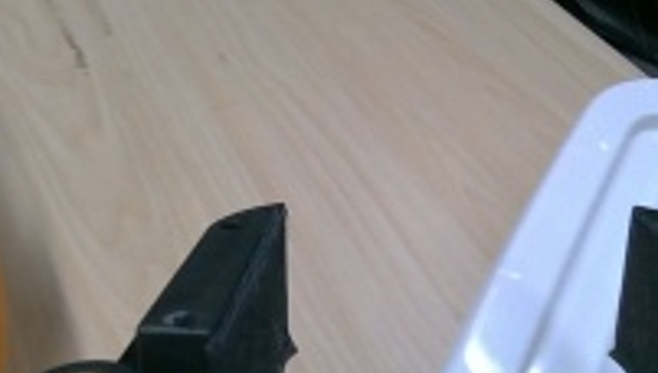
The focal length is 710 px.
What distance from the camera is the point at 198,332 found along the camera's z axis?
0.071m

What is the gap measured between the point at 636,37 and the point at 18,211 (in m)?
1.617

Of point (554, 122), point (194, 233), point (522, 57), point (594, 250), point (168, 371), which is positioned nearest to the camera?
point (168, 371)

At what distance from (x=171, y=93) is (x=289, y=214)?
4.77 inches

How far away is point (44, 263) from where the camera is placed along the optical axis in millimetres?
346

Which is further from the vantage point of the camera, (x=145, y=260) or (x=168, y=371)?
(x=145, y=260)

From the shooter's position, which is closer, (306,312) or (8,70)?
(306,312)

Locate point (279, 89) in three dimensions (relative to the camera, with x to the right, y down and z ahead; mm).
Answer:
(-30, -60, 448)

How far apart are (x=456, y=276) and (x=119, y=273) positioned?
163 millimetres

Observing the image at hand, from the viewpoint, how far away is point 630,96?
244mm

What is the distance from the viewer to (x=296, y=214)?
376mm

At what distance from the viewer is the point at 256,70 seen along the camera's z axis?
0.460 metres

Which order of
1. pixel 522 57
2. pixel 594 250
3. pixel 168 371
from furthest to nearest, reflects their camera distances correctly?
pixel 522 57, pixel 594 250, pixel 168 371

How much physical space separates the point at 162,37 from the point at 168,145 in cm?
10.5

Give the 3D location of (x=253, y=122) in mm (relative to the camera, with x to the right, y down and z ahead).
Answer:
(-43, -37, 425)

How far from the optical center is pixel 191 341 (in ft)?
0.232

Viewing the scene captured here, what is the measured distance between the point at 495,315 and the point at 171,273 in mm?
201

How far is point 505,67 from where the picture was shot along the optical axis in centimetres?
47.9

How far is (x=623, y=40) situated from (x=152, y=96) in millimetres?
1532

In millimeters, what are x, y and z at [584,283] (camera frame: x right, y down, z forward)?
(72, 27, 194)

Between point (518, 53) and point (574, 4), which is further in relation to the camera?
point (574, 4)

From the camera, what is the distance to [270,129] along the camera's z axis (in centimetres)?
42.1

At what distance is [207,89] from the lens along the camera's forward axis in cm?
44.4
